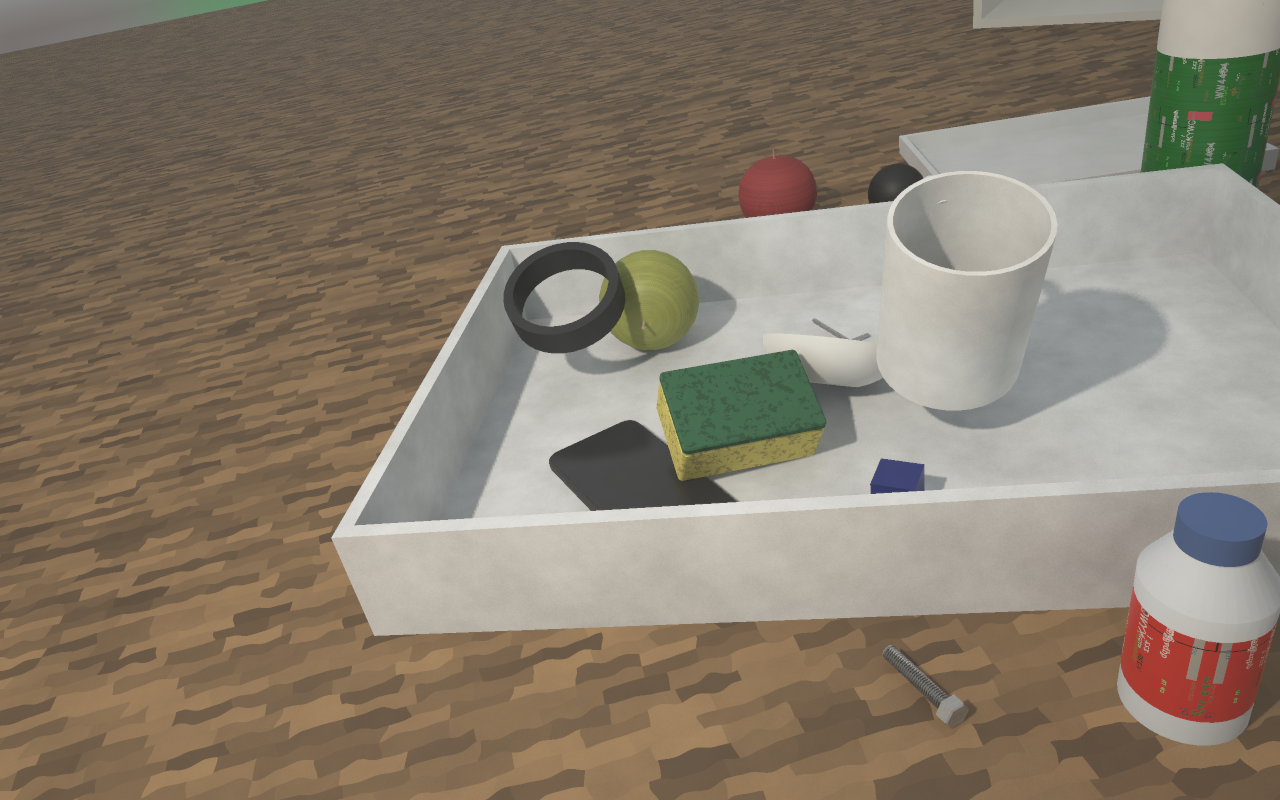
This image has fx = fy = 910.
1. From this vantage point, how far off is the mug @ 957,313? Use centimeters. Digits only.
50.0
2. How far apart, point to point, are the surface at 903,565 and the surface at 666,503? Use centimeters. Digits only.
16.3
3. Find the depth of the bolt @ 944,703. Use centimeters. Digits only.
41.4
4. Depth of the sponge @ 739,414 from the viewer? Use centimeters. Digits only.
57.3
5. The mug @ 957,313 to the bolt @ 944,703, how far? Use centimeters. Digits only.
20.8
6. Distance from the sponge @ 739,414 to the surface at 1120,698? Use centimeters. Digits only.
25.6
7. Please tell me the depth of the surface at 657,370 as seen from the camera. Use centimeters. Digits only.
73.4
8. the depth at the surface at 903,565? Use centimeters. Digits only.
46.0
